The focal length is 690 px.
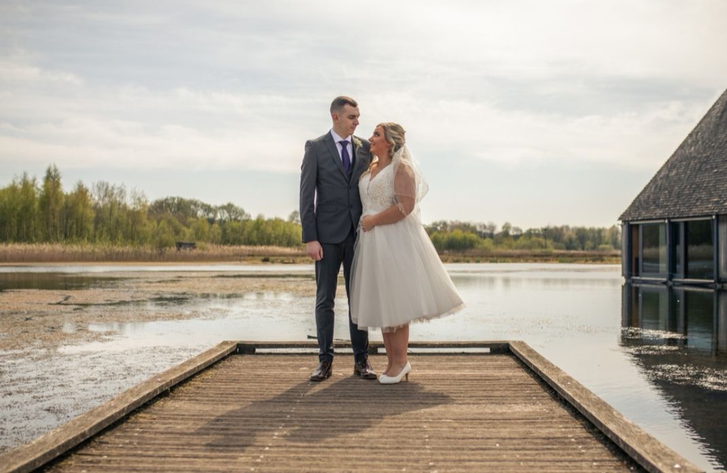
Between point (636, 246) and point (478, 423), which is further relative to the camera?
point (636, 246)

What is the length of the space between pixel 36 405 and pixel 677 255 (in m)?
19.3

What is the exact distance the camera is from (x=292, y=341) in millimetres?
6410

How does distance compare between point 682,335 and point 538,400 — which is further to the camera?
point 682,335

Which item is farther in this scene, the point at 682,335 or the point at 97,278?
the point at 97,278

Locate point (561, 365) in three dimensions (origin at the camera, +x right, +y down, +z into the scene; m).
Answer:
(2.12, 1.39, 7.42)

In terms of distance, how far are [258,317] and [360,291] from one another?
24.8 feet

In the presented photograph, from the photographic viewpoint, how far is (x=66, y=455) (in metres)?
3.13

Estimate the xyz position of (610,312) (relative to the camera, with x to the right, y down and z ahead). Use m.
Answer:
(4.70, 1.44, 13.20)

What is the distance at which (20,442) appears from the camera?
4512mm

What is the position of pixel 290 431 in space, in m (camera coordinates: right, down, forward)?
(-0.37, 0.99, 3.52)

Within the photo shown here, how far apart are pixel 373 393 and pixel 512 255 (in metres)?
67.9

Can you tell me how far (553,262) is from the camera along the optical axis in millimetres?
54625

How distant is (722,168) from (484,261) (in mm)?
41238

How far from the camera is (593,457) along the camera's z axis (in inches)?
122

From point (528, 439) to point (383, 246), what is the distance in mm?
1813

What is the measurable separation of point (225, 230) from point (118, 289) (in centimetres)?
5705

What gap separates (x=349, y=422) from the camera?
12.1 feet

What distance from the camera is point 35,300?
14.9 meters

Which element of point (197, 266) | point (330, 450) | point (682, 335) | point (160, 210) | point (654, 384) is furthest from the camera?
point (160, 210)

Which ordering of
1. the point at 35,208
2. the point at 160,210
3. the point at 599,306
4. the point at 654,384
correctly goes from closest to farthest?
1. the point at 654,384
2. the point at 599,306
3. the point at 35,208
4. the point at 160,210

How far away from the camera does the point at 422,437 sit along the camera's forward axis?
11.2 feet

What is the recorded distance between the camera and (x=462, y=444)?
3301 mm
